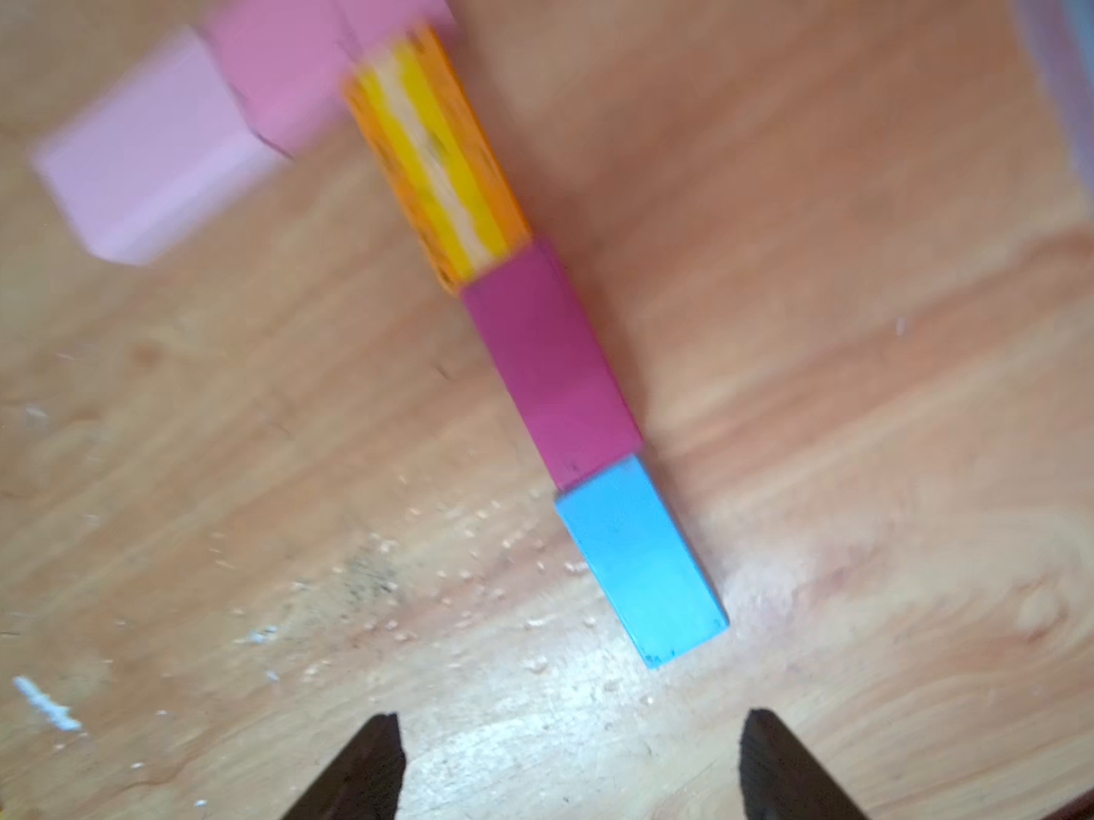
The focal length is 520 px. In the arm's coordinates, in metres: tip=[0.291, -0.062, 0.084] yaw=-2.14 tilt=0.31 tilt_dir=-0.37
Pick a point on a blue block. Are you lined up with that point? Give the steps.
Blue block: at (622, 527)
Spot straight below the gripper: (593, 578)
Gap right in the picture ≈ 0.008 m
Gap up in the picture ≈ 0.022 m
Picture right, in the arm's axes = (cos(yaw), sin(yaw)) = (cos(-2.14), sin(-2.14)) = (-0.539, -0.842)
Picture up, in the arm's axes = (-sin(yaw), cos(yaw)) = (0.842, -0.539)
Move = gap right × picture right + gap up × picture up = 0.008 × (-0.539, -0.842) + 0.022 × (0.842, -0.539) = (0.014, -0.019) m
New position = tip + move = (0.291, -0.062) + (0.014, -0.019) = (0.305, -0.081) m
Length of the move = √(0.014² + (-0.019)²) = 0.024 m
Lined up (within 0.02 m)? 0.024 ≥ 0.02, so no
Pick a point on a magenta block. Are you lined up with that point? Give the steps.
Magenta block: at (520, 300)
Spot straight below the gripper: (593, 578)
Gap right in the picture ≈ -0.020 m
Gap up in the picture ≈ 0.081 m
Picture right, in the arm's axes = (cos(yaw), sin(yaw)) = (cos(-2.14), sin(-2.14)) = (-0.539, -0.842)
Picture up, in the arm's axes = (-sin(yaw), cos(yaw)) = (0.842, -0.539)
Move = gap right × picture right + gap up × picture up = -0.020 × (-0.539, -0.842) + 0.081 × (0.842, -0.539) = (0.079, -0.027) m
New position = tip + move = (0.291, -0.062) + (0.079, -0.027) = (0.370, -0.089) m
Length of the move = √(0.079² + (-0.027)²) = 0.083 m
Lined up (within 0.02 m)? 0.083 ≥ 0.02, so no
